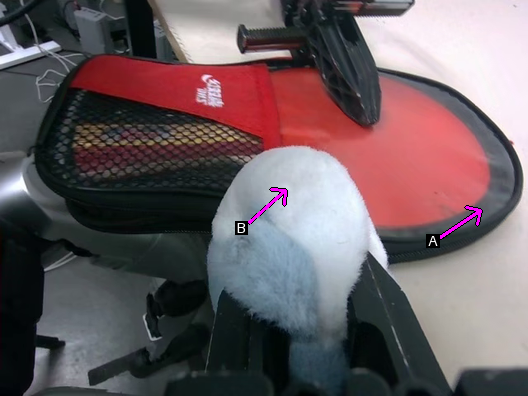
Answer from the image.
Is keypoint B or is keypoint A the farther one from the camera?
keypoint A
